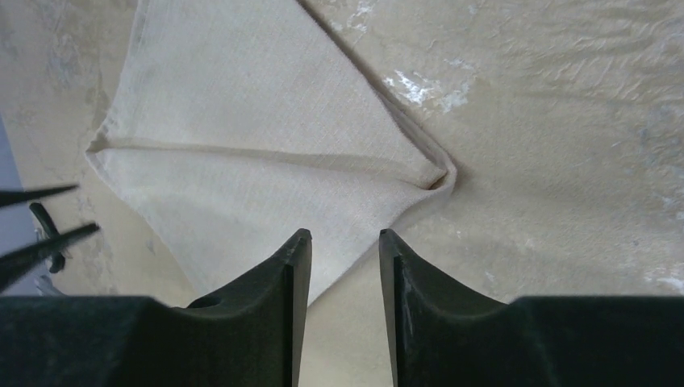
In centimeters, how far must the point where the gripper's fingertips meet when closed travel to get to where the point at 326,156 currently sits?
8.1

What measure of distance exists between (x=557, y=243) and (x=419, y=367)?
0.412ft

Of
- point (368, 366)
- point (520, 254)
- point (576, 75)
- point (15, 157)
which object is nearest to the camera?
point (576, 75)

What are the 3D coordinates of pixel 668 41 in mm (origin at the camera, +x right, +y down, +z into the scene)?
(116, -57, 126)

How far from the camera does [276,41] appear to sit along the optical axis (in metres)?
0.213

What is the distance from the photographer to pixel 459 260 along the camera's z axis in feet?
0.631

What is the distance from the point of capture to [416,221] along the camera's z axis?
199 mm

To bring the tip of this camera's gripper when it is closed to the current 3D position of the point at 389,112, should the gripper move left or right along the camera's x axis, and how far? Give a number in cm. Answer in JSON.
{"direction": "right", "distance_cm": 2.4}

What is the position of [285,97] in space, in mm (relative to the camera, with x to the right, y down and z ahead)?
(-40, -65, 222)

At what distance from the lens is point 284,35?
20.9cm

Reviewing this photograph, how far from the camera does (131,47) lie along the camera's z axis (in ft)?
0.955

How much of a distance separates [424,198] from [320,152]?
0.236ft

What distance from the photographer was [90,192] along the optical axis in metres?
0.413

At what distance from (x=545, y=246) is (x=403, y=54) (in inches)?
4.63

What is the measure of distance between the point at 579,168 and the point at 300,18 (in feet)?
0.541

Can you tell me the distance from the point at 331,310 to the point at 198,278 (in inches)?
6.23

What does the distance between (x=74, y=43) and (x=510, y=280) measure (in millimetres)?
430

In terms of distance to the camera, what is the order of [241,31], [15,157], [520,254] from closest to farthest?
[520,254]
[241,31]
[15,157]

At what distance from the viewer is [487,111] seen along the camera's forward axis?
0.164 m

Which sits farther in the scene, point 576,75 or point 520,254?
point 520,254

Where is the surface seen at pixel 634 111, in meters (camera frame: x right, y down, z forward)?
(0.112, -0.035, 0.136)

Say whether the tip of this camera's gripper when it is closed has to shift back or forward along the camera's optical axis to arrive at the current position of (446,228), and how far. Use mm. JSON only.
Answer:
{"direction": "forward", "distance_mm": 42}

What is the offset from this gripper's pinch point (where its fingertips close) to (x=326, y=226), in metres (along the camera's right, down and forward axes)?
(-0.013, 0.003, 0.082)

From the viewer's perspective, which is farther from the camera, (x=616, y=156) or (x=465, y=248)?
(x=465, y=248)

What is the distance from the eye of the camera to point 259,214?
26.5 centimetres

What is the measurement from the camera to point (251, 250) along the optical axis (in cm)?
28.3

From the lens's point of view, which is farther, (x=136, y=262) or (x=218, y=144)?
(x=136, y=262)
